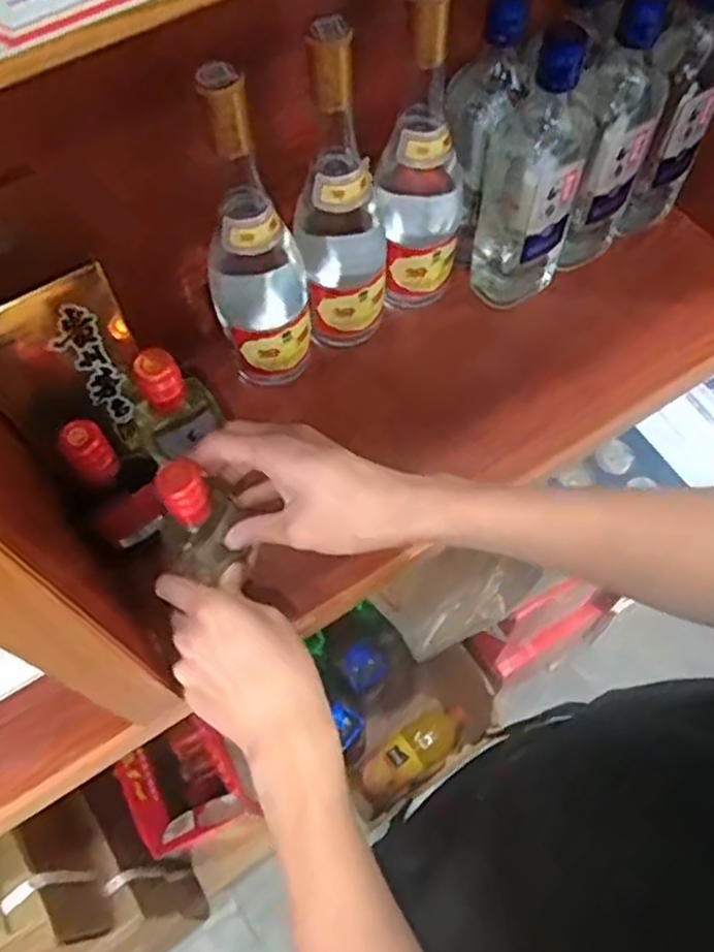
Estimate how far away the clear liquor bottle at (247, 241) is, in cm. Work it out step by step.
Edge pixels: (208, 62), (280, 384)
Actual size ≈ 23.9 cm
Size in pixels = √((280 - 208)² + (384 - 62)²) = 330 px
Focal length ≈ 760 px
Distance from the camera = focal length · actual size / size in pixels = 760 · 23.9 / 330 = 55.0 cm
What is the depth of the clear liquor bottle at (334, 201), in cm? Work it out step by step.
Edge pixels: (313, 20), (365, 341)
Actual size ≈ 24.1 cm
Size in pixels = √((365 - 313)² + (341 - 20)²) = 325 px
Distance from the camera = focal length · actual size / size in pixels = 760 · 24.1 / 325 = 56.4 cm
